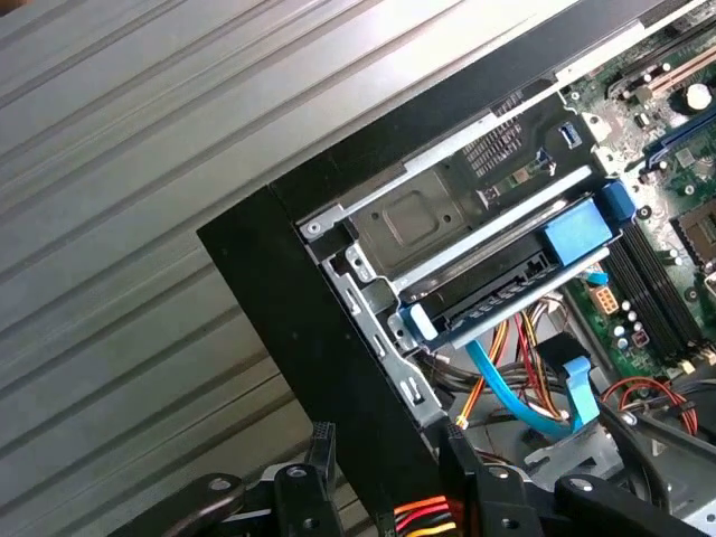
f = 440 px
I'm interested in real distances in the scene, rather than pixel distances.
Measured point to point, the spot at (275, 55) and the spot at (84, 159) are 17.4 cm apart.
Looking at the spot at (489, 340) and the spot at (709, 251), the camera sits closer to the spot at (489, 340).
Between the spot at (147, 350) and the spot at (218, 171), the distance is 15.4 cm.
